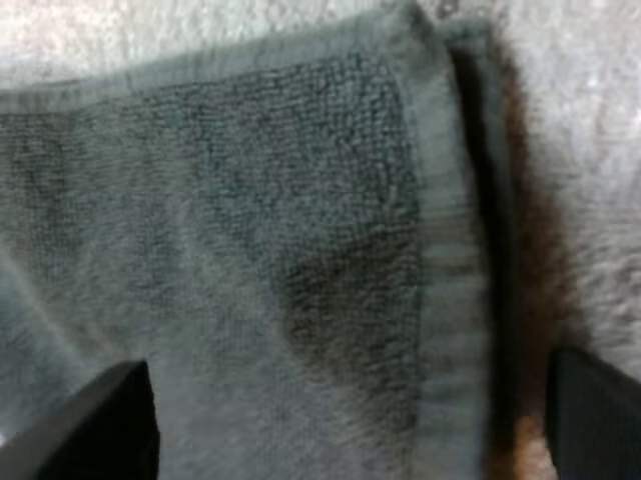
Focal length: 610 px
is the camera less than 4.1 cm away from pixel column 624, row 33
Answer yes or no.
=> No.
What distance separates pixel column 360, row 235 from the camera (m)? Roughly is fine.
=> About 0.12 m.
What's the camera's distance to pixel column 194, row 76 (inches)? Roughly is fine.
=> Its depth is about 5 in.
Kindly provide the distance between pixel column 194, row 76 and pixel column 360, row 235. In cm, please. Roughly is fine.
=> About 5 cm apart.
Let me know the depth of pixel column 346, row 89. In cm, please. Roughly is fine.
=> It's 11 cm away.
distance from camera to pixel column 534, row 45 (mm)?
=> Around 97 mm.
